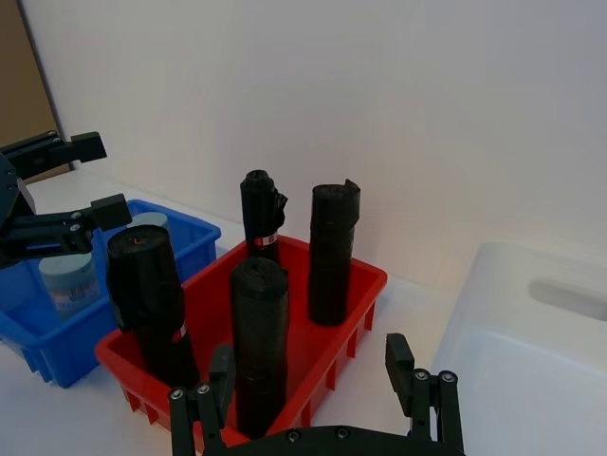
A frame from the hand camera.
Query: Does a 63 millimetres opening suffice to grasp the black roll seen at (336,203) across its width?
Result: yes
Query: What distance separates the black roll seen at (336,203) from the camera? Tell me briefly.
Result: 357 millimetres from the camera.
